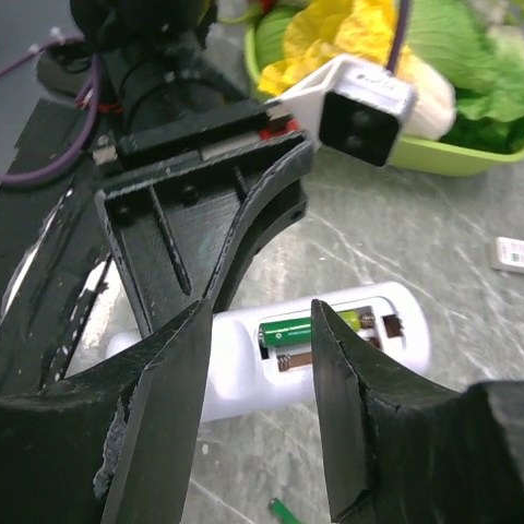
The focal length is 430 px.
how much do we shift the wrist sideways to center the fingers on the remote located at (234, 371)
Left 11 mm
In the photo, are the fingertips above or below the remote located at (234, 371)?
Above
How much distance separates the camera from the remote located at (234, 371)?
177 mm
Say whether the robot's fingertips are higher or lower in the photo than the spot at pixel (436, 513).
Higher
